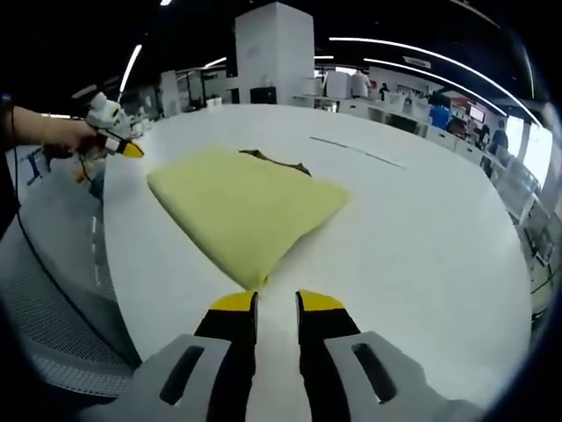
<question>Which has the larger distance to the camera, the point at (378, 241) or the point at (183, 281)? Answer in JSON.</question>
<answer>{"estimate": "point at (378, 241)"}</answer>
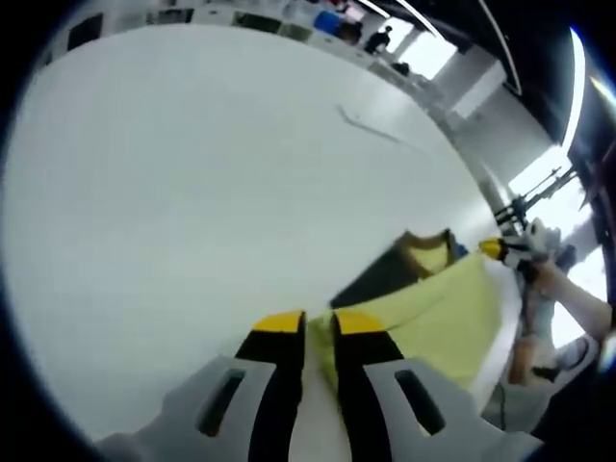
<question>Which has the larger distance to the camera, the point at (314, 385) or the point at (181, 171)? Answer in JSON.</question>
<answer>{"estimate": "point at (181, 171)"}</answer>
